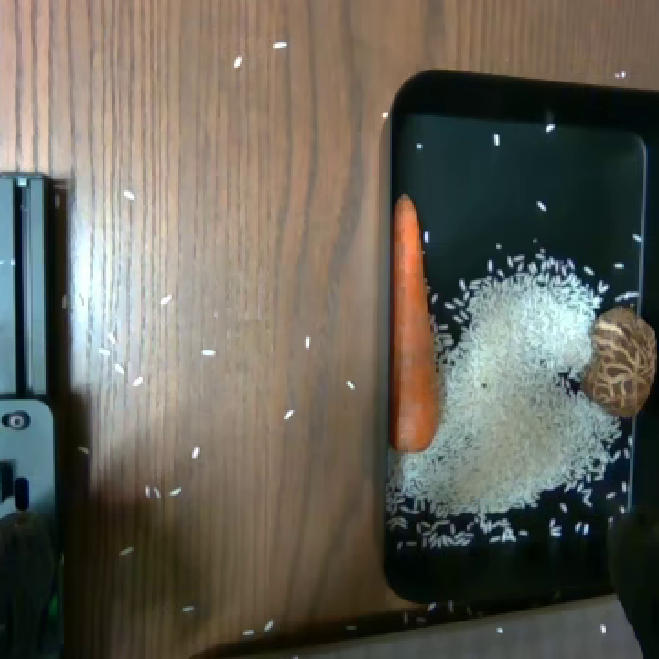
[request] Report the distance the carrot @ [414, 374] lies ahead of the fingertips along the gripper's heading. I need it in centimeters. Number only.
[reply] 19.7
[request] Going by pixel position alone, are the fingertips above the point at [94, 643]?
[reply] yes
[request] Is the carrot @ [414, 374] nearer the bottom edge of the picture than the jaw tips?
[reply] no
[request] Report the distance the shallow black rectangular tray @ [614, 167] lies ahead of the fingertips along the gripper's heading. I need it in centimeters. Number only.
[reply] 28.7
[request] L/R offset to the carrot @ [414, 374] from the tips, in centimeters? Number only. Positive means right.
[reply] +4.3
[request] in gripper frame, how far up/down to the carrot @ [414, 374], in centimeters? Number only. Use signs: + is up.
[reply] -8.4
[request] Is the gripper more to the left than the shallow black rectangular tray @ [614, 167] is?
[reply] yes
